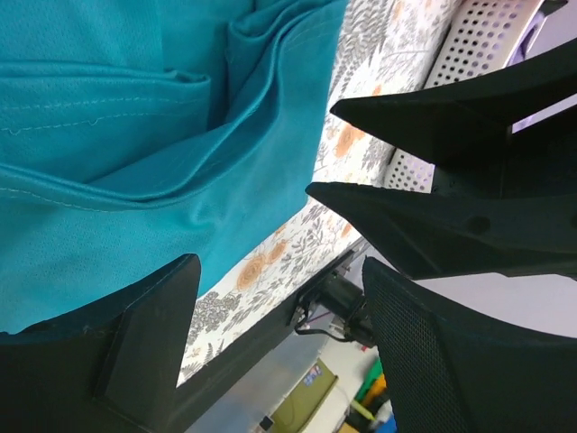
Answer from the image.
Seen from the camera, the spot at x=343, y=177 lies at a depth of 424 mm.
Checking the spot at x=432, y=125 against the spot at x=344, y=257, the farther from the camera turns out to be the spot at x=344, y=257.
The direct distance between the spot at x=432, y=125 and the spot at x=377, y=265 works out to 105 mm.
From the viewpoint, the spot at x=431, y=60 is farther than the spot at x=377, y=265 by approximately 346 mm.
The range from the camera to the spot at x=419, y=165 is 517 mm.
